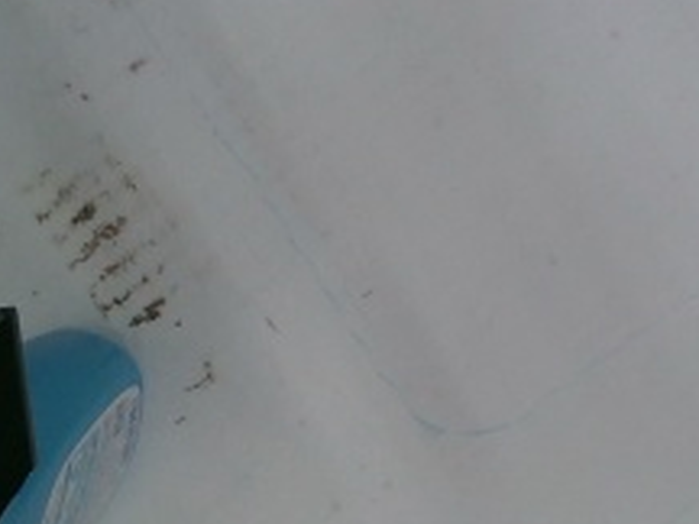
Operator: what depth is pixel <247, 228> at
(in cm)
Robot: About 27.2 cm.
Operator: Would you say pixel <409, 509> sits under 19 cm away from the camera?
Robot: No.
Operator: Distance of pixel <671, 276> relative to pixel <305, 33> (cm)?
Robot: About 17.3 cm apart.
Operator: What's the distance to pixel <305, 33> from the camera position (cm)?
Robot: Looks like 27.4 cm.
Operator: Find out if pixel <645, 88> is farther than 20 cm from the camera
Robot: Yes.
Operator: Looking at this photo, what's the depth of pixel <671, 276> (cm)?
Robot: Close to 28.8 cm.
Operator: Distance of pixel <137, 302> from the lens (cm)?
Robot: 26.9 cm, roughly.
